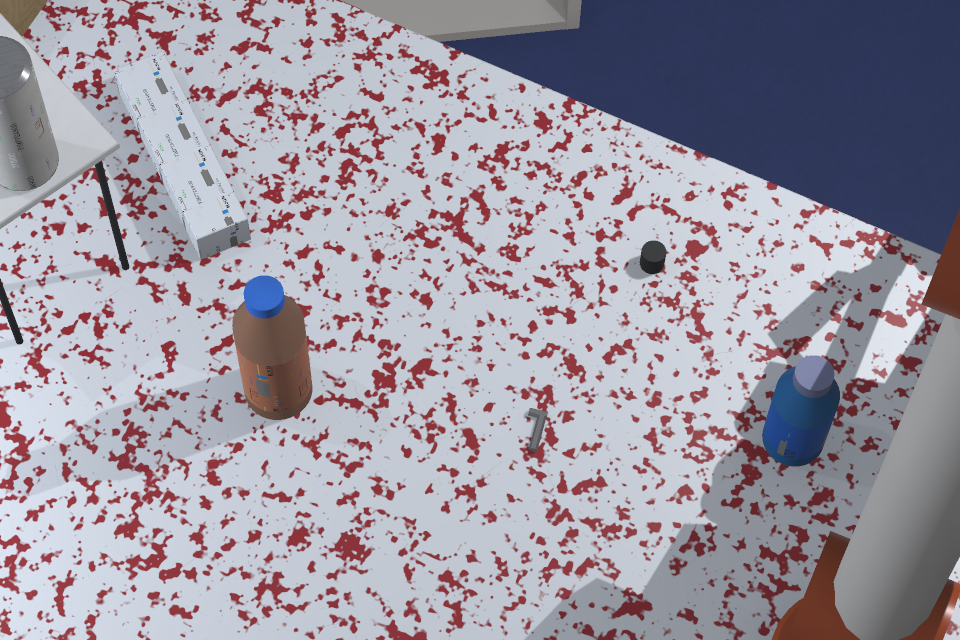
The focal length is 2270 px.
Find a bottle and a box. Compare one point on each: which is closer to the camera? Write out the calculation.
Bottle: pixel (272, 350), depth ≈ 172.5 cm
Box: pixel (182, 155), depth ≈ 190.2 cm
Compare the depths: 172.5 < 190.2
Closer: bottle
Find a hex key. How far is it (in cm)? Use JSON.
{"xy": [537, 428], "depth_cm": 182.4}
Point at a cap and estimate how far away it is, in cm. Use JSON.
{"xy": [652, 257], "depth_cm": 188.0}
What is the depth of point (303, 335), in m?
1.74
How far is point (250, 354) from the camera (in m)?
1.73
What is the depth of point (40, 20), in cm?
200.6
